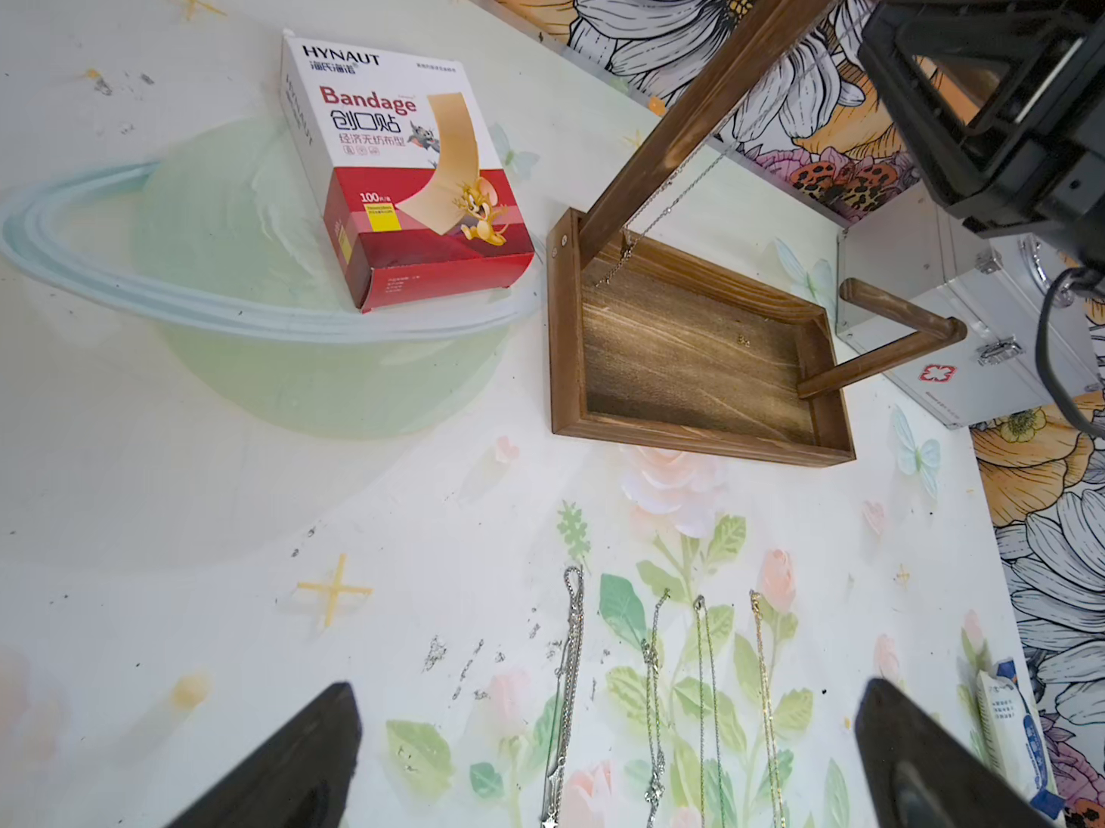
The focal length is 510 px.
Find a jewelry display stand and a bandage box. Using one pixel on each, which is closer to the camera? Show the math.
Jewelry display stand: at (693, 359), depth ≈ 44.3 cm
Bandage box: at (391, 135), depth ≈ 29.1 cm
Compare the depths: 29.1 < 44.3
Answer: bandage box
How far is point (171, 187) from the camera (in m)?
0.263
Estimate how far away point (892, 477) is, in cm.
58.0
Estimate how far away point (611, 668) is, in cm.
32.5
